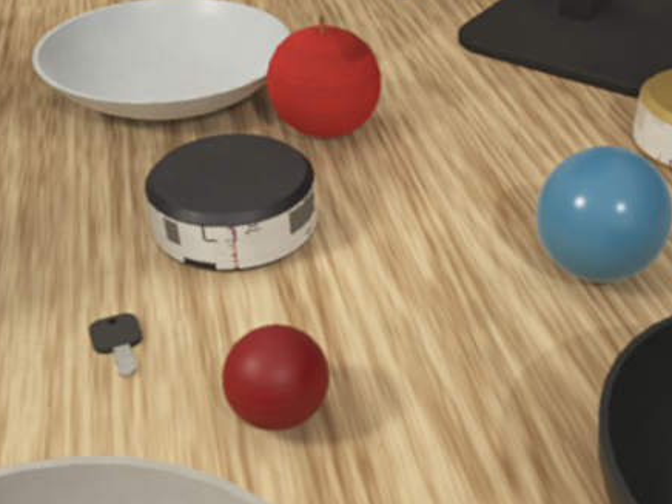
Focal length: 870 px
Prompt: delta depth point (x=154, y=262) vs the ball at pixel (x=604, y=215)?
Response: around 6.9 centimetres

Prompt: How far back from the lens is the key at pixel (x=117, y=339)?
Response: around 40.5 centimetres

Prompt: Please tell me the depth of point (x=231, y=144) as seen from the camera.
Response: around 47.8 centimetres

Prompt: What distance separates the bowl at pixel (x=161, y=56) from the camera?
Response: around 63.9 centimetres

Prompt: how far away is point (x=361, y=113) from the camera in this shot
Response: around 52.5 centimetres

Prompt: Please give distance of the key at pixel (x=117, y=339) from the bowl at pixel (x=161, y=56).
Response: around 29.4 centimetres

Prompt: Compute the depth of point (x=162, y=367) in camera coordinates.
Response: around 39.4 centimetres

